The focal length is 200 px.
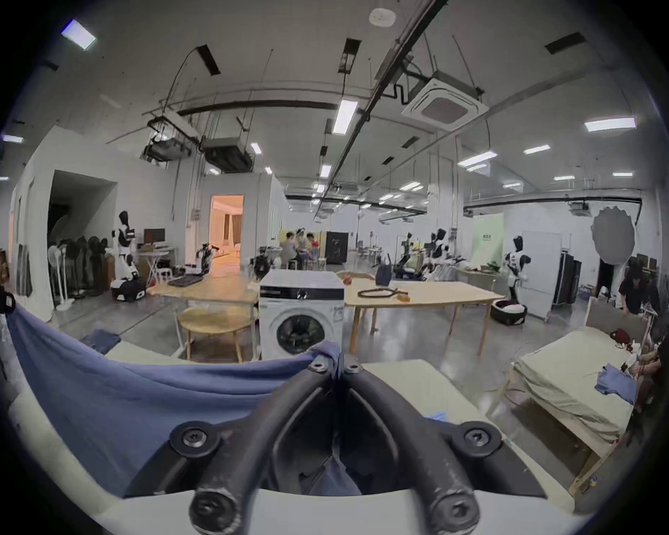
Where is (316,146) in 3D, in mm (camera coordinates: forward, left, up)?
(7745, 764, 5253)

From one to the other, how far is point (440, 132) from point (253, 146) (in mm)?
7160

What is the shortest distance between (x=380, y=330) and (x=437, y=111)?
345.4 cm

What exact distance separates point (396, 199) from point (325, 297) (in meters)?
8.43

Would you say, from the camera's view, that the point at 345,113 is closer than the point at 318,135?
Yes

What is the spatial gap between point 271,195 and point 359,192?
170.10 inches

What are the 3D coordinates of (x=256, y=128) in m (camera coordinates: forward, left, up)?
(5.969, 2.872, 5.148)

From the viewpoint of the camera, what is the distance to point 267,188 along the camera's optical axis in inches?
227.69

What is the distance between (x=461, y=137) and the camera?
5.21m

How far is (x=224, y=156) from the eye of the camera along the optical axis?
4.35 metres

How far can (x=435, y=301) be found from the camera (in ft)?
4.94

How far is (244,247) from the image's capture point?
5886 millimetres

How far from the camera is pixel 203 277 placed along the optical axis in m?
1.76

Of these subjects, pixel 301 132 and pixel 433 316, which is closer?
pixel 433 316

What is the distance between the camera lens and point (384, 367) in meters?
0.92

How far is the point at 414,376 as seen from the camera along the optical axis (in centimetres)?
83.9

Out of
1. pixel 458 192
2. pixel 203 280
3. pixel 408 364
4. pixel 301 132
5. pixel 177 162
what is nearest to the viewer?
pixel 408 364

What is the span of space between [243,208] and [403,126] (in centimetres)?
599.9

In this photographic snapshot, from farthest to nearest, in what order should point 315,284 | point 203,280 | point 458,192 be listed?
1. point 458,192
2. point 203,280
3. point 315,284

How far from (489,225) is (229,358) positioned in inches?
219.65

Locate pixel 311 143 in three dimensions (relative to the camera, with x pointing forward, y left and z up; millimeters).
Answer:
(7481, 954, 5235)

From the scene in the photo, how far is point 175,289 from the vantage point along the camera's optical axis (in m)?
1.31

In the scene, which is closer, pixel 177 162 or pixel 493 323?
pixel 493 323
